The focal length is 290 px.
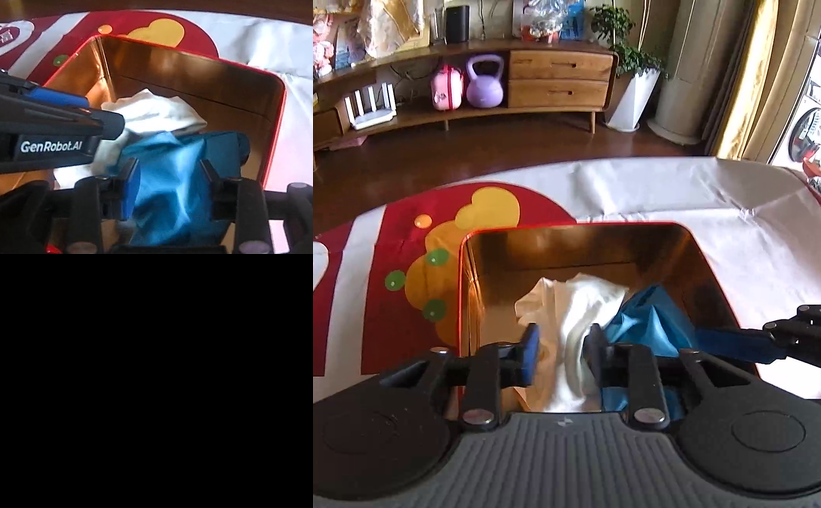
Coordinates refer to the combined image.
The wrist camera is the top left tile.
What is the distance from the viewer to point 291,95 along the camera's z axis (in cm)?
27.8

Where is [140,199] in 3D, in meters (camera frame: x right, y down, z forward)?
(-0.010, 0.045, 0.178)

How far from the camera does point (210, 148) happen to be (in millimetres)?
213

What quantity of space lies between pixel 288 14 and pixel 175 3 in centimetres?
55.4

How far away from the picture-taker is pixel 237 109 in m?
0.252

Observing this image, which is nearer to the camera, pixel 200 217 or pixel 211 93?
pixel 200 217

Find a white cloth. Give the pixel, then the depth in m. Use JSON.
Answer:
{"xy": [152, 110], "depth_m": 0.229}

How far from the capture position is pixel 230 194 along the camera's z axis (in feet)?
0.338

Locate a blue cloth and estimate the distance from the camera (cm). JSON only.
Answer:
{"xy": [175, 174], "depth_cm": 18.5}

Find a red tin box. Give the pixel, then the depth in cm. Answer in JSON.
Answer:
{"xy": [278, 112], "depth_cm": 19.4}

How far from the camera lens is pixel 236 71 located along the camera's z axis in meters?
0.228

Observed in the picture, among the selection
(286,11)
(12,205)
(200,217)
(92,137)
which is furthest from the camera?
(286,11)

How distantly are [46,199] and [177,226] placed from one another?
9.7 cm

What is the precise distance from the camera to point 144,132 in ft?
0.712

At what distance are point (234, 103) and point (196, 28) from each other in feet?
0.516

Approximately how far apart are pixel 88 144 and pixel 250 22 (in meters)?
0.317

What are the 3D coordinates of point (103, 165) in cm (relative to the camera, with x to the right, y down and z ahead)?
(-3.8, 2.8, 20.5)

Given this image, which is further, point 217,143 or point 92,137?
point 217,143

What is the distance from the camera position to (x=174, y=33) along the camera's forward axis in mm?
361

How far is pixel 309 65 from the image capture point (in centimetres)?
30.3
